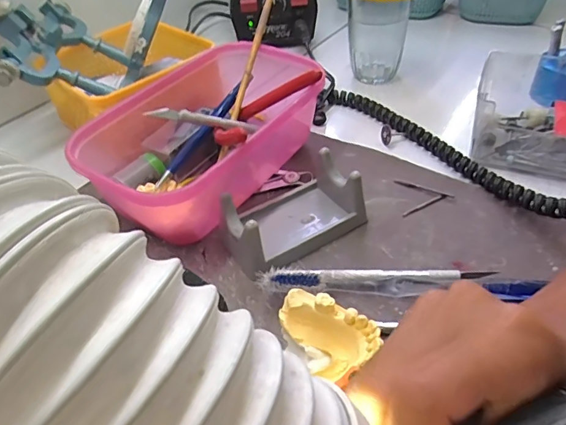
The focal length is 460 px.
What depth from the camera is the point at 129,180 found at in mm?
341

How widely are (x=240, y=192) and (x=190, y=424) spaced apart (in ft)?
0.881

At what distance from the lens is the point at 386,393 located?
142mm

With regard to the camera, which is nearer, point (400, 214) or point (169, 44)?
point (400, 214)

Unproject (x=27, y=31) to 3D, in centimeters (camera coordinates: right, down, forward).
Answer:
(-22.6, -16.1, 41.3)

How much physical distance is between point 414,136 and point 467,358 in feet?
0.961

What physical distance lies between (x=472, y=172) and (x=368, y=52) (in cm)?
18.9

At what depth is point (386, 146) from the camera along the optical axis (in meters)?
0.407

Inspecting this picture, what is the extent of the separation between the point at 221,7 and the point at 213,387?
25.47 inches

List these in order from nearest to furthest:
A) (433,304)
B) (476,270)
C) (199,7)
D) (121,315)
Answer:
1. (121,315)
2. (433,304)
3. (476,270)
4. (199,7)

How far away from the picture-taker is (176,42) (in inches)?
18.35

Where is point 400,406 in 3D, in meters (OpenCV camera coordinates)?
(0.035, 0.058, 0.137)

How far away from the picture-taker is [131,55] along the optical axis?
1.322ft

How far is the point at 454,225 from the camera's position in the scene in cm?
32.5

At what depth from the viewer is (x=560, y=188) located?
1.183 feet

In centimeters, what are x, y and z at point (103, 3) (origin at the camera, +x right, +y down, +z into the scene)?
(-24.2, -28.3, 62.7)

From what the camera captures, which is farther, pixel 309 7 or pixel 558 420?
pixel 309 7

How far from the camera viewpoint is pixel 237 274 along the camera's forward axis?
0.301m

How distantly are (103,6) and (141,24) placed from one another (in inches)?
11.85

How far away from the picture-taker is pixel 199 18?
647mm

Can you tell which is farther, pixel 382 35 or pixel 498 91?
pixel 382 35

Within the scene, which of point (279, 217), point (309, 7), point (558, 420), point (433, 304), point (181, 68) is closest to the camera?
point (558, 420)

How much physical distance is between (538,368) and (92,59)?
1.572 ft
